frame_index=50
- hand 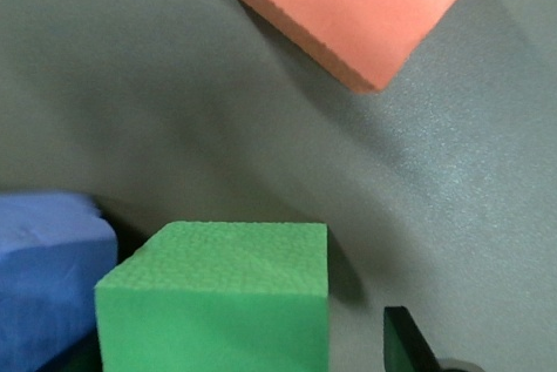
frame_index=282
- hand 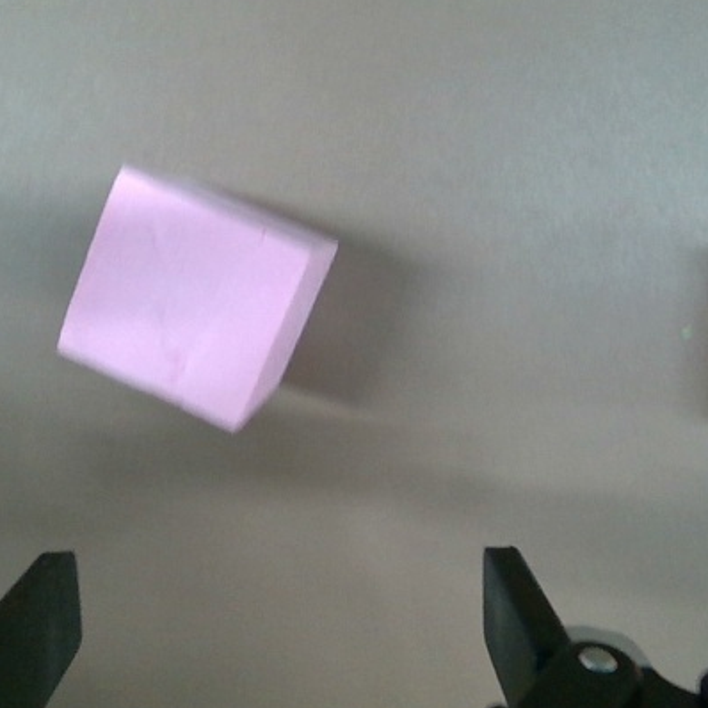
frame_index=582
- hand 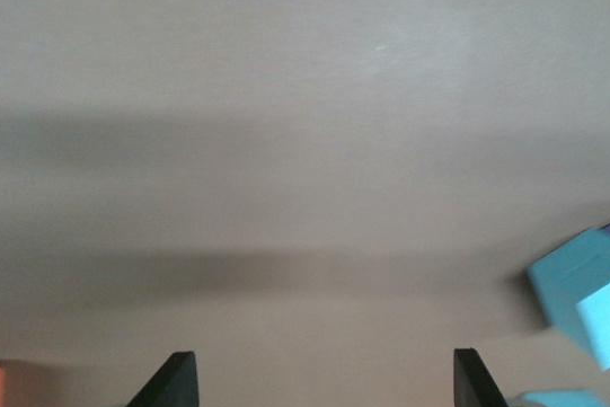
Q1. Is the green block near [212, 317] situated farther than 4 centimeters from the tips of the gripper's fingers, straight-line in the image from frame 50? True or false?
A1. True.

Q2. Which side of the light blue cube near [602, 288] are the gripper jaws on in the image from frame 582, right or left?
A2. Left.

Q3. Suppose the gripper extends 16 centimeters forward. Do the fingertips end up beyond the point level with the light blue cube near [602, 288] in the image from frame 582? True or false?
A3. True.

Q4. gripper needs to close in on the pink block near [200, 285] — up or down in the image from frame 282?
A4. Up.

